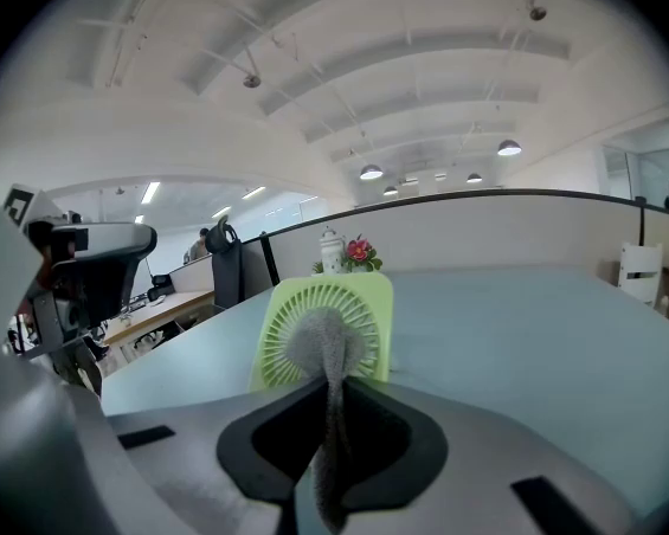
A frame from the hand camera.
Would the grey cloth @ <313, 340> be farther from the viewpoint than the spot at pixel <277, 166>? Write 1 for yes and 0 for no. 0
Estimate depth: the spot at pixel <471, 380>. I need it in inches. 5.4 inches
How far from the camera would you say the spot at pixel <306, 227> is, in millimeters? 774 millimeters
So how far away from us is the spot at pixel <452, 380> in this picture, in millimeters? 146 millimeters
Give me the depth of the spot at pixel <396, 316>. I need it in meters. 0.317 meters
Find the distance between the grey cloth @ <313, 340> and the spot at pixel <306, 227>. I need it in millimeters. 712 millimeters
